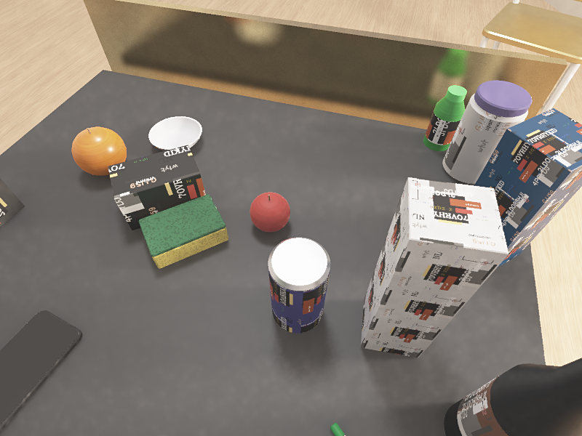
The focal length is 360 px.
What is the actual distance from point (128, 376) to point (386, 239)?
334 mm

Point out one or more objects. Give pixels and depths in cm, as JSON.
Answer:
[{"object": "sponge", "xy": [183, 230], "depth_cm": 50.9}, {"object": "box", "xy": [431, 264], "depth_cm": 28.3}, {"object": "can", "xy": [298, 283], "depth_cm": 36.3}, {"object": "bottle", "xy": [445, 119], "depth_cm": 62.0}]

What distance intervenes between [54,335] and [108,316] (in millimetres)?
62

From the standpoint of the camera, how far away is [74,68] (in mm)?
2285

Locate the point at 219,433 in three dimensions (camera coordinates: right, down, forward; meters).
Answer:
(-0.077, 0.230, 0.387)

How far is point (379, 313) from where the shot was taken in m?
0.364

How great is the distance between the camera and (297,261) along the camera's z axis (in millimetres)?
379

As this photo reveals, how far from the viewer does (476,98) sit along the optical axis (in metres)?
0.529

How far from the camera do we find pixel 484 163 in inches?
22.63

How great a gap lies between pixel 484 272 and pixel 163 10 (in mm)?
758

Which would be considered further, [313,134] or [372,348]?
[313,134]

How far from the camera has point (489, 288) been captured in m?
0.496

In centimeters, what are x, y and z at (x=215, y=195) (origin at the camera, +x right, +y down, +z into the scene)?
(-12.5, -3.7, 60.0)

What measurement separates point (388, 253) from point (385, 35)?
0.482 meters

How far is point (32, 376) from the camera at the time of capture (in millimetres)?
415

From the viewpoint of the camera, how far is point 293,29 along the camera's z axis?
678mm

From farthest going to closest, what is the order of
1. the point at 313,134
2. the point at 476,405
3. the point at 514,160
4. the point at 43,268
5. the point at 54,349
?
the point at 313,134
the point at 43,268
the point at 54,349
the point at 514,160
the point at 476,405

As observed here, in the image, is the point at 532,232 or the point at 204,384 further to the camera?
the point at 532,232
